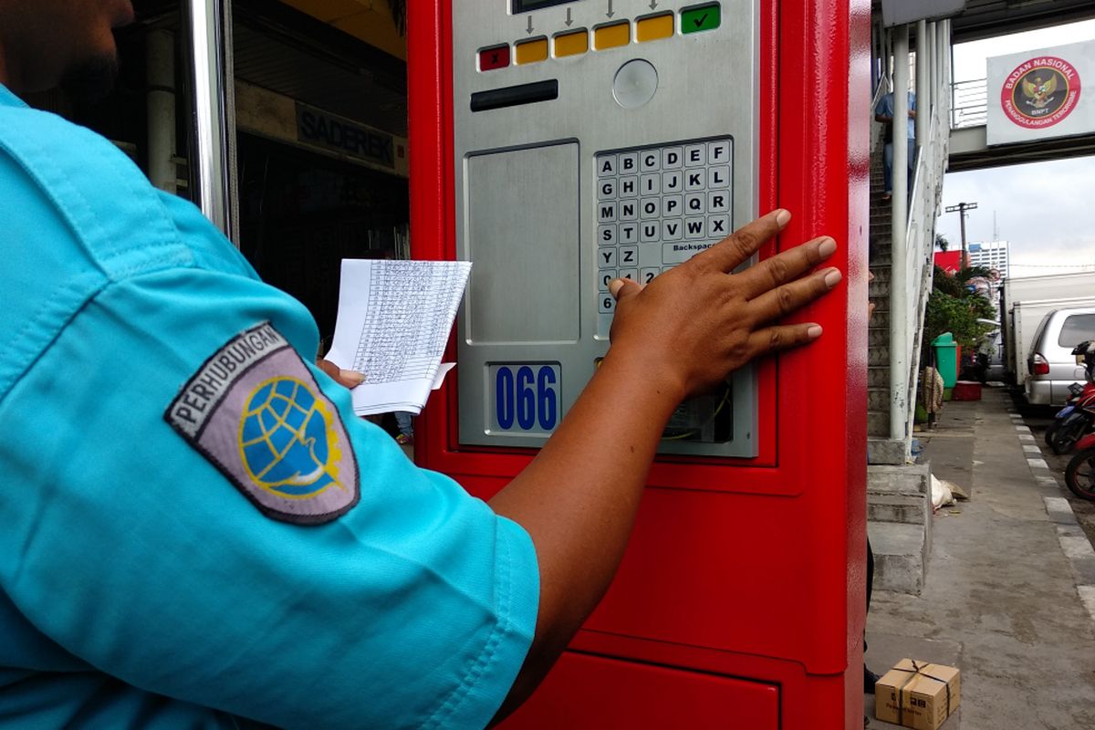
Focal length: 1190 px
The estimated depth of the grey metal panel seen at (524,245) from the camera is 1235 millimetres.
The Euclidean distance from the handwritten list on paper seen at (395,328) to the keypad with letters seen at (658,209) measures 284 millimetres.
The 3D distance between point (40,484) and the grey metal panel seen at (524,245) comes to 638 millimetres.
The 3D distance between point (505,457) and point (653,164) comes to 344 millimetres.
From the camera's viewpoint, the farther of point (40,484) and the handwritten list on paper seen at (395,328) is the handwritten list on paper seen at (395,328).
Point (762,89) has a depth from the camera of 1120 millimetres.
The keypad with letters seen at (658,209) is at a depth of 1171 millimetres.
